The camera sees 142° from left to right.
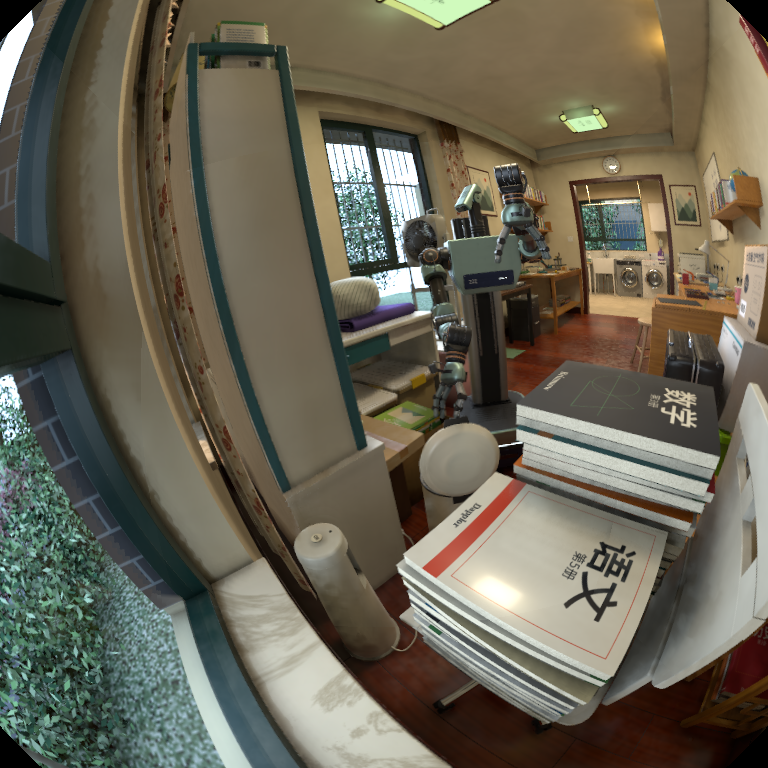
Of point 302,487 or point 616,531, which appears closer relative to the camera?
point 616,531

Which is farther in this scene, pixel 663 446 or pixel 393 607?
pixel 393 607

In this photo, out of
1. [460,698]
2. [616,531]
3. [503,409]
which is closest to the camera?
[616,531]

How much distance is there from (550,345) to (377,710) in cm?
358.1

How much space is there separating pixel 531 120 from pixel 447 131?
1197 mm

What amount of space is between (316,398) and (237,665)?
1.967ft

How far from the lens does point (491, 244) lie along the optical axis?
1.174m

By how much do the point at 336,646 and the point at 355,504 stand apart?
1.763ft

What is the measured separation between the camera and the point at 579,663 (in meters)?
0.146

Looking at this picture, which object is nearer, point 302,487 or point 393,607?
point 302,487

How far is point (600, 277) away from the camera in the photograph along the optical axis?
6027 mm

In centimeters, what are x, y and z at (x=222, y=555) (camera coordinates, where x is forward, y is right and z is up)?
(48.0, -31.3, -33.2)

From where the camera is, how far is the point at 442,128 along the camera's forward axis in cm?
240.4

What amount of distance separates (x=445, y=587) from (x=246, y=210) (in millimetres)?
742

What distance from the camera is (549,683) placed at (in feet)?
0.532

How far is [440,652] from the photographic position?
378 millimetres

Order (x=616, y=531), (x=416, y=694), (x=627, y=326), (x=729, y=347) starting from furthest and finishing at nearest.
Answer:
(x=627, y=326), (x=729, y=347), (x=416, y=694), (x=616, y=531)

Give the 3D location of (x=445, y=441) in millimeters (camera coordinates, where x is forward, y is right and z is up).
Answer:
(852, 173, -162)

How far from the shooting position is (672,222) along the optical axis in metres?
2.561

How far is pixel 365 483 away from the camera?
86.2 centimetres

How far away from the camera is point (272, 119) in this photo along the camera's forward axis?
1.703 ft

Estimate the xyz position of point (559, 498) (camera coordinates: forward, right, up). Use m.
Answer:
(0.332, 0.223, -0.146)

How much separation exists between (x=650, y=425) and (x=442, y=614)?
318 mm
